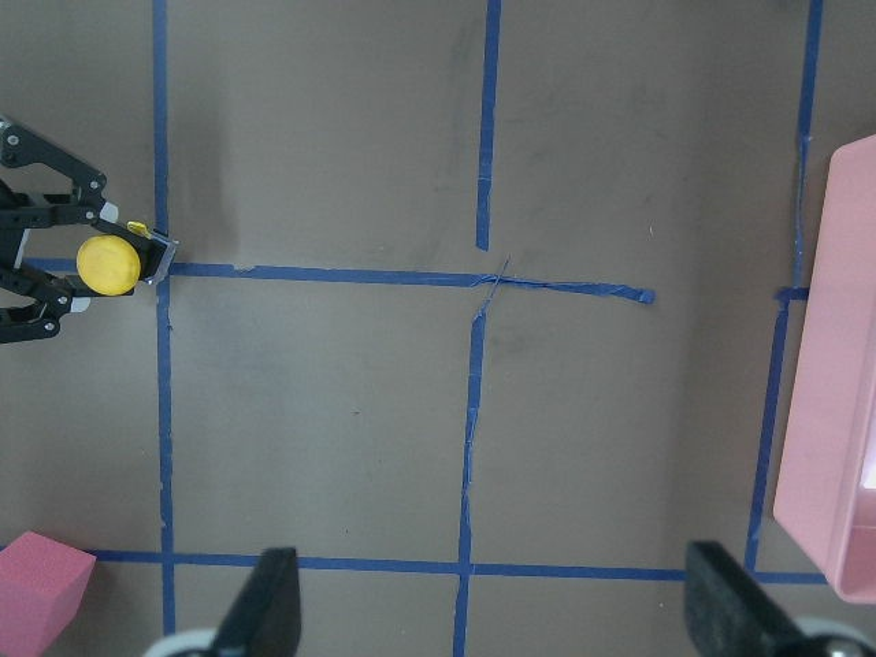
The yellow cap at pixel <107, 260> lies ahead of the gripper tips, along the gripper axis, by 22.0 cm.
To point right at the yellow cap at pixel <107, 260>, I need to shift 21.0 cm to the left and 7.6 cm up.
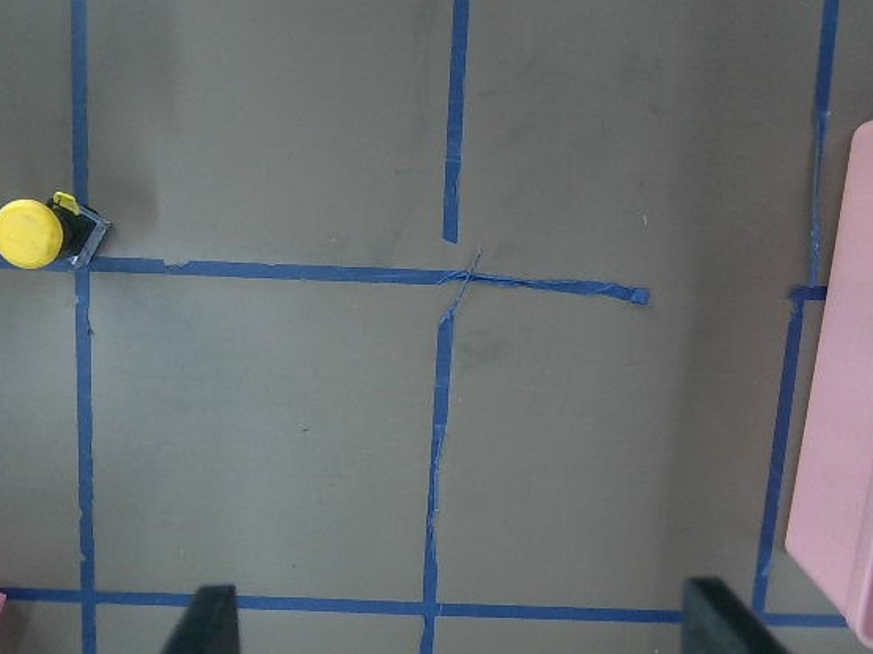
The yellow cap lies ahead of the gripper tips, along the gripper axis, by 24.9 cm.
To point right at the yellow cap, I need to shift 22.0 cm to the left and 9.2 cm up.
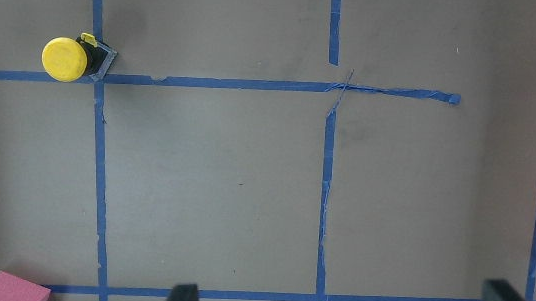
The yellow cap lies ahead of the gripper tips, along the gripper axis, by 24.8 cm.
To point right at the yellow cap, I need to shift 22.0 cm to the left and 9.0 cm up.
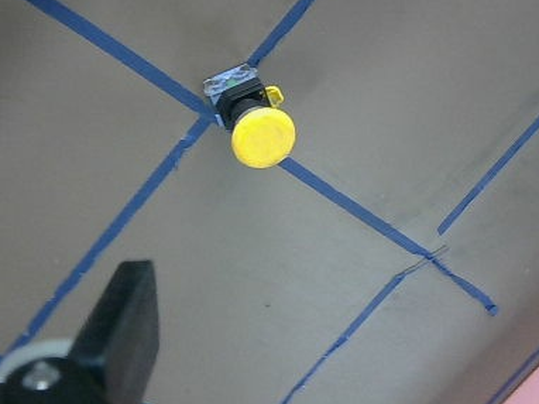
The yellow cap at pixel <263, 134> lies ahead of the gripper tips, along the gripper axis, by 21.8 cm.
